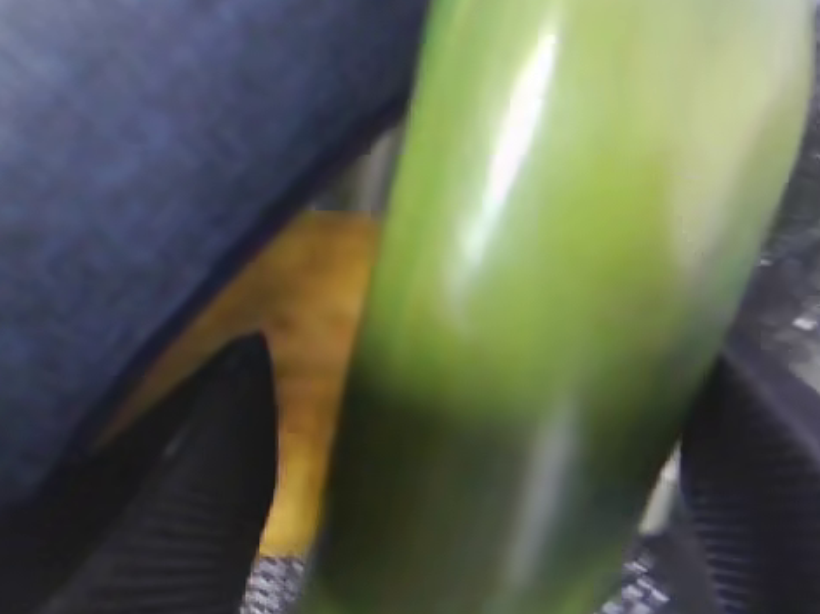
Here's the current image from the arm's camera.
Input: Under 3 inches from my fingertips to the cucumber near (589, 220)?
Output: yes
